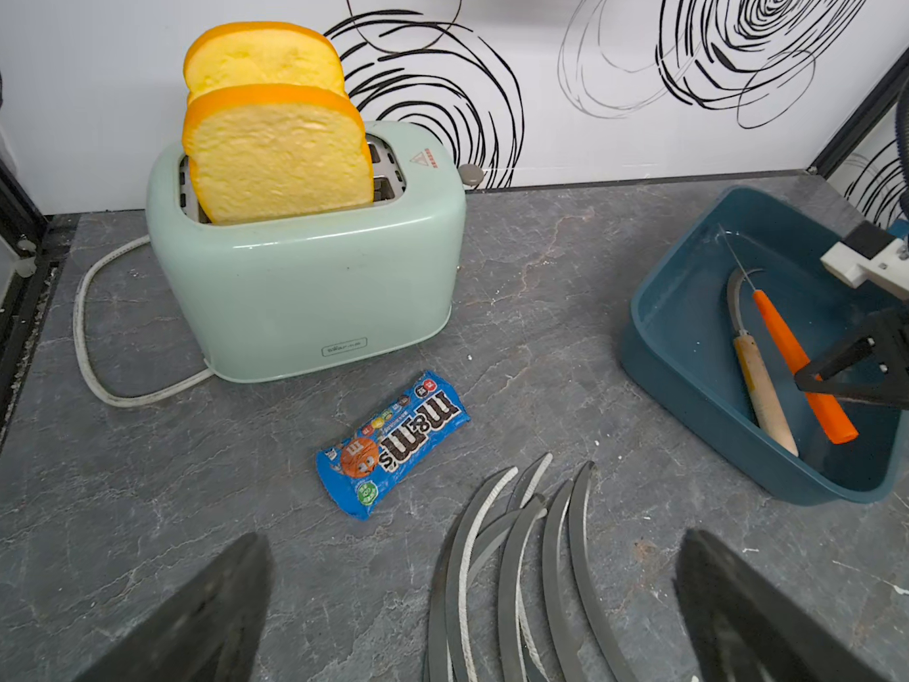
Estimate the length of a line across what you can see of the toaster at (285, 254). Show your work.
Physical span ≈ 20.6 cm
Edge pixels: (161, 268), (461, 235)
Span in the image = sqrt((461 - 161)^2 + (268 - 235)^2) = 302 px
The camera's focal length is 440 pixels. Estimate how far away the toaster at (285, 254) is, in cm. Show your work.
Depth = focal length * physical span / span in the image = 440 * 20.6 / 302 = 30.0 cm
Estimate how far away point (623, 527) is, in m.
0.372
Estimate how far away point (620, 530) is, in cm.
37.0
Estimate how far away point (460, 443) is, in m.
0.391
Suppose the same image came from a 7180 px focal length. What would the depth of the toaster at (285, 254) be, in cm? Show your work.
Depth = focal length * physical span / span in the image = 7180 * 20.6 / 302 = 489.8 cm
